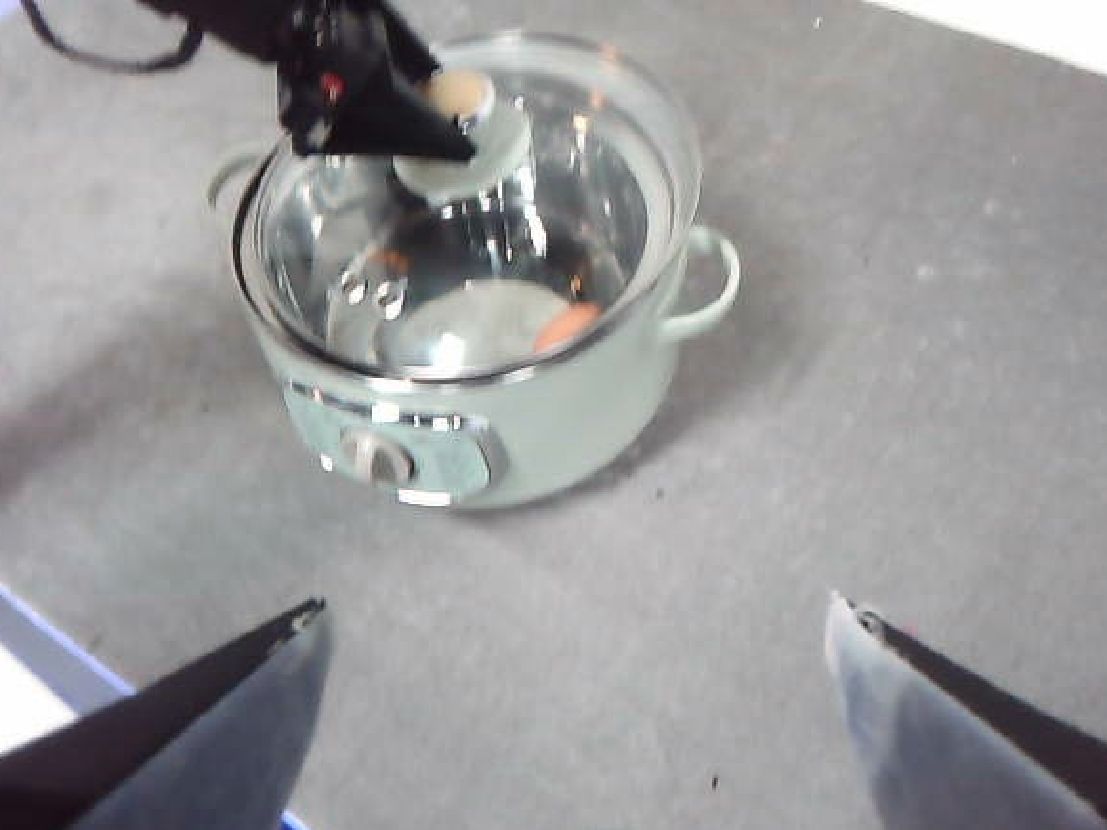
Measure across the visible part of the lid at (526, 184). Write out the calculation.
Physical span: about 24.0 cm
Opposite edges: (294, 334), (668, 94)
Span in the image = sqrt((668 - 294)^2 + (334 - 94)^2) = 444 px
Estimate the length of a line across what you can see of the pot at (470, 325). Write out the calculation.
Physical span: about 24.0 cm
Opposite edges: (271, 366), (699, 182)
Span in the image = sqrt((699 - 271)^2 + (366 - 182)^2) = 466 px
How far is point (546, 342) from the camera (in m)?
0.47
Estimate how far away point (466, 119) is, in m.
0.41
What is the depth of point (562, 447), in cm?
46.1
